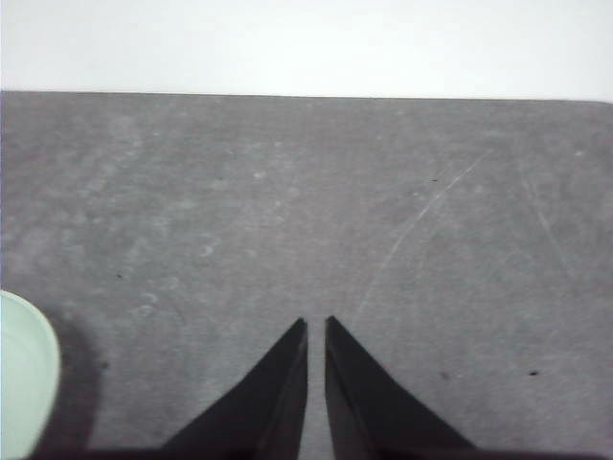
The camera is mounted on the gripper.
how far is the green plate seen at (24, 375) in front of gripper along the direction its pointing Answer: 0.092m
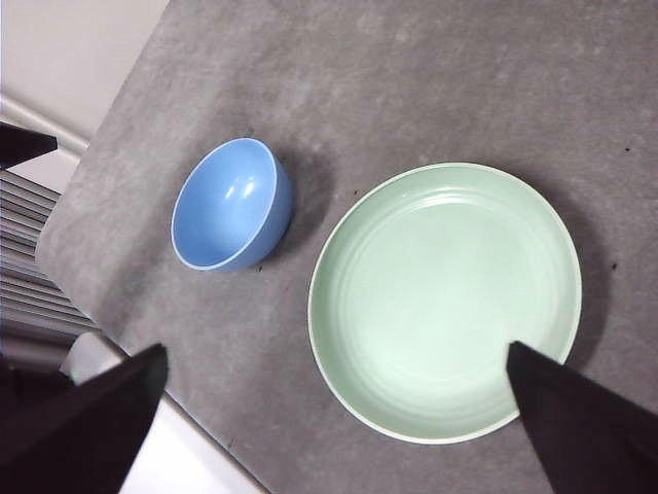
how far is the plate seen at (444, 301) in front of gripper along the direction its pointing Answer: 0.198m
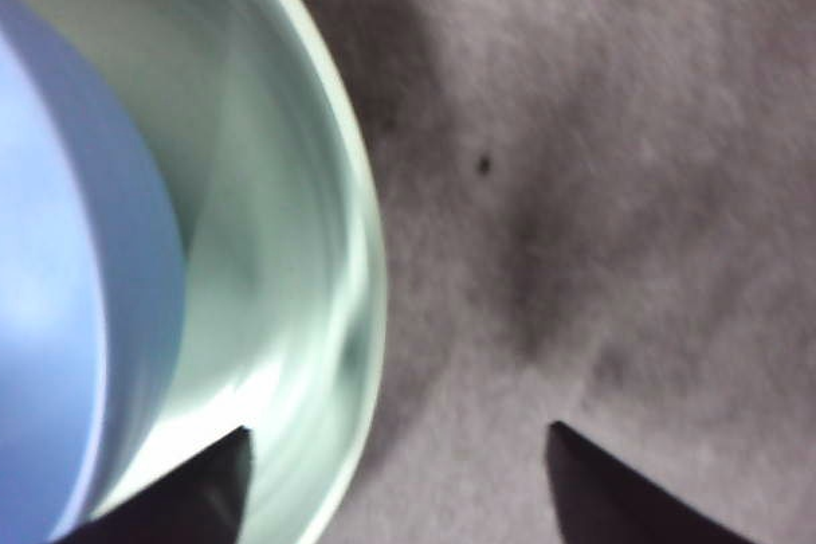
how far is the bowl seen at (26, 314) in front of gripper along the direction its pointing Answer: 0.051m
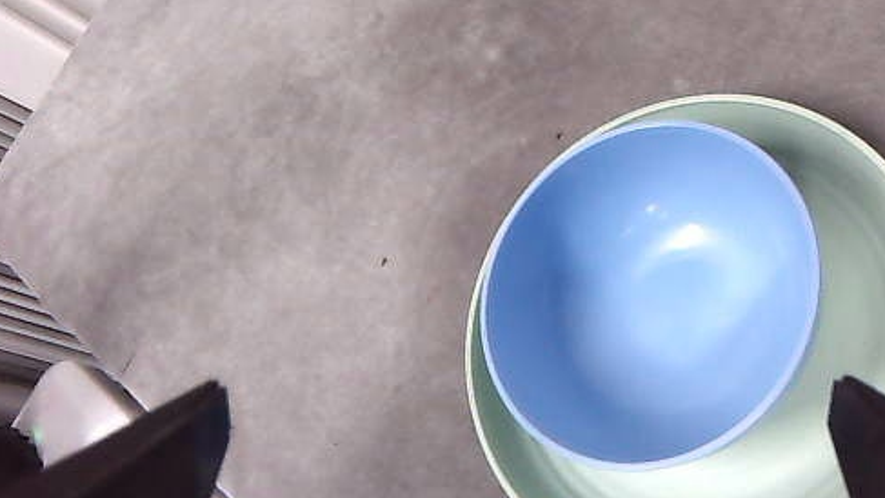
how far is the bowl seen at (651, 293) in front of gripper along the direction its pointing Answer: 0.222m
